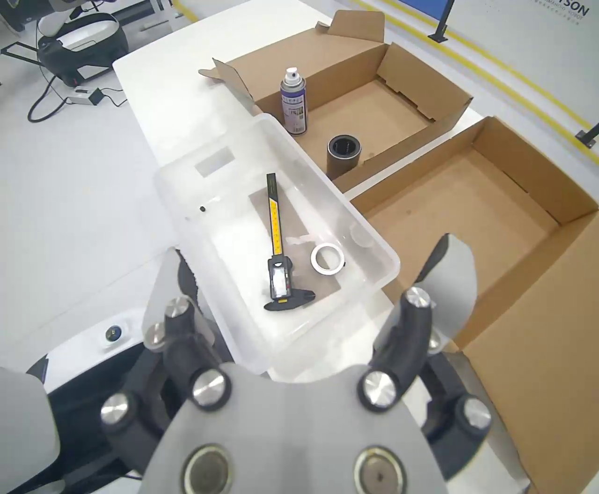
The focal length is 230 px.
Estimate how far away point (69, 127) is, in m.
1.610
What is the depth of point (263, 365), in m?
0.210
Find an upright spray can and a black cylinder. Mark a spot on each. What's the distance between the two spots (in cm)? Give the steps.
Upright spray can: pixel (295, 100), depth ≈ 37.0 cm
Black cylinder: pixel (342, 154), depth ≈ 36.0 cm
Difference in the image plane ≈ 12.2 cm
Depth difference = 37.0 − 36.0 = 1.0 cm
Distance = √(difference in the image plane² + depth difference²) = √(12.2² + 1.0²) = 12.2 cm
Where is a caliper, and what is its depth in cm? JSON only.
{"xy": [277, 243], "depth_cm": 34.8}
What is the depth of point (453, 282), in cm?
8.3
